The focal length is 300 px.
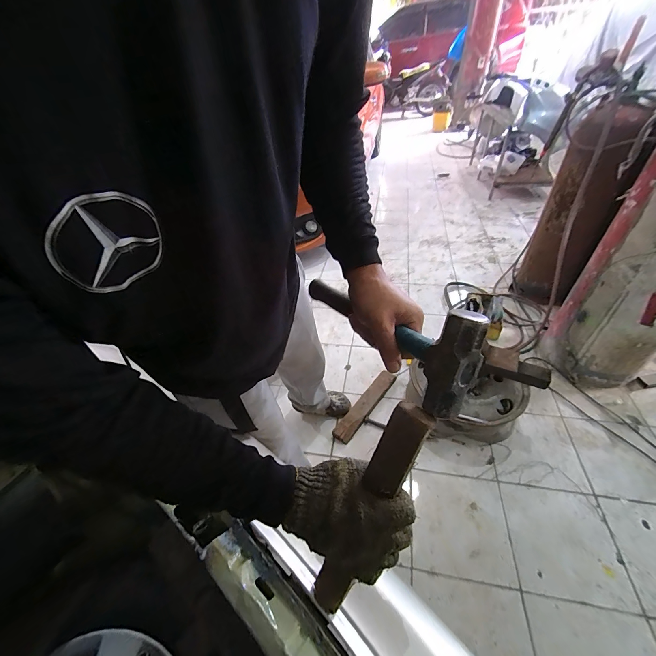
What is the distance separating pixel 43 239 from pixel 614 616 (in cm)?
149.0

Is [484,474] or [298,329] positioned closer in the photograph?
[298,329]

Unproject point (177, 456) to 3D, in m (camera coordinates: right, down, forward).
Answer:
(-0.143, 0.122, 0.289)

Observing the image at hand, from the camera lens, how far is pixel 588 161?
4.276ft

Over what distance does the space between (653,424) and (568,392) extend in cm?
31.2

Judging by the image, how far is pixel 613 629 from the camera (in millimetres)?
856

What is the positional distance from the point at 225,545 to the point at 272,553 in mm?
66

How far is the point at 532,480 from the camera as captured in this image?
1.135 meters

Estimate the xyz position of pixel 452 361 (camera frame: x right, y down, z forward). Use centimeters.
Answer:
(11.4, 3.1, 28.0)

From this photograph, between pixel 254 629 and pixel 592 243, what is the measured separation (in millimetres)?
1708

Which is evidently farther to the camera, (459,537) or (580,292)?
(580,292)

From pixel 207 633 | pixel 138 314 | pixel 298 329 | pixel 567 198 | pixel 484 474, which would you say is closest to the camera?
pixel 138 314

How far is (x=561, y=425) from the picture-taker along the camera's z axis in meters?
1.278

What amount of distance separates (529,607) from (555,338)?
1.174 meters

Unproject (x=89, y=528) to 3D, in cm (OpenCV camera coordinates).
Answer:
(-52.1, 43.7, 66.6)

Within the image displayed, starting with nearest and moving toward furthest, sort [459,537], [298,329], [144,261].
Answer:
[144,261] → [298,329] → [459,537]

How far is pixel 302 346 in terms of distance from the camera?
2.544 feet

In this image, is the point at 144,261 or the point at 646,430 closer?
the point at 144,261

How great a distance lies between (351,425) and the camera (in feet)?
4.298

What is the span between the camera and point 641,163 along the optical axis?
1052 mm

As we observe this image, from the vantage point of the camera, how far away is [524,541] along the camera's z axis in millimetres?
1007

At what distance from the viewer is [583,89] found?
1.391 meters

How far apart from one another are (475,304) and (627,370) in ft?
2.361
